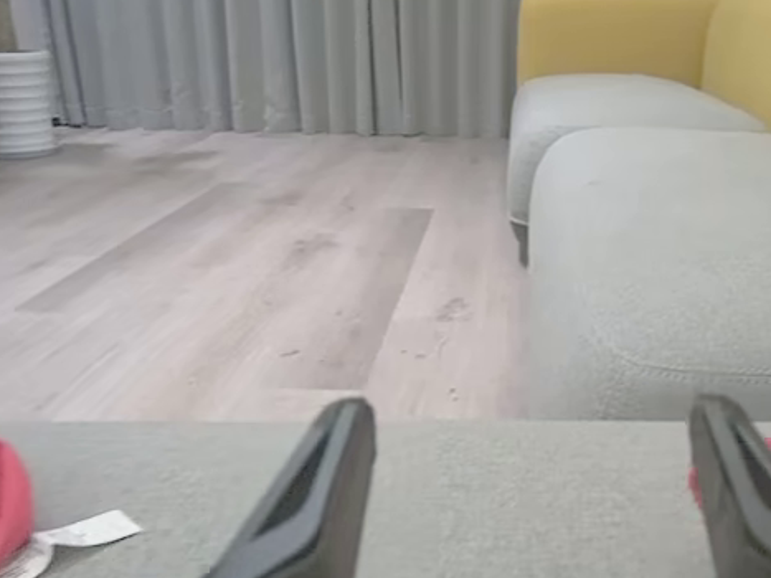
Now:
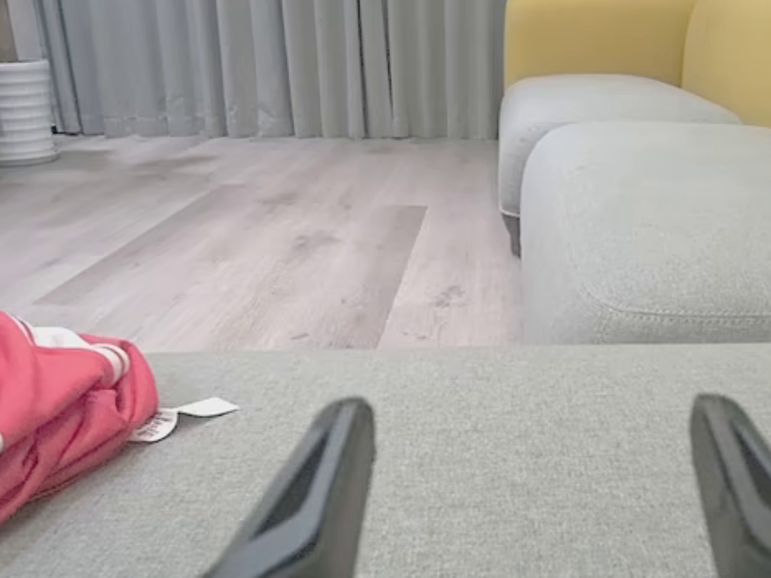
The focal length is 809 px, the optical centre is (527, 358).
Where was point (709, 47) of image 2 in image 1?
[731, 48]
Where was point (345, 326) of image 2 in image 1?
[340, 341]
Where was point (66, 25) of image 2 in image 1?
[70, 15]
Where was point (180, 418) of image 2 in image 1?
[57, 551]
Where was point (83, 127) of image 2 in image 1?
[87, 119]
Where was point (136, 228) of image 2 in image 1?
[129, 229]
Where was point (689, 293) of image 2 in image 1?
[715, 345]
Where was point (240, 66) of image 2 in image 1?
[247, 60]
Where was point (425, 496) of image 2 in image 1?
out of view
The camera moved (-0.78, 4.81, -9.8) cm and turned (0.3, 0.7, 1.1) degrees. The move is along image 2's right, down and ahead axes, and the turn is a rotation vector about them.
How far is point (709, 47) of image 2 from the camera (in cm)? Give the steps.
In image 1: (731, 48)
Lens distortion: small
Corrected for the turn = (731, 48) rotated by (-0.3, -0.7, -1.1) degrees = (714, 50)
Parallax in x = 714 − 709 = 5 px, too small to triangulate
Estimated depth ≈ 246.7 cm
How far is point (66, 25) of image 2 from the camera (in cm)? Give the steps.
In image 1: (70, 15)
Lens distortion: too large to triangulate
Estimated depth ≈ 345.0 cm
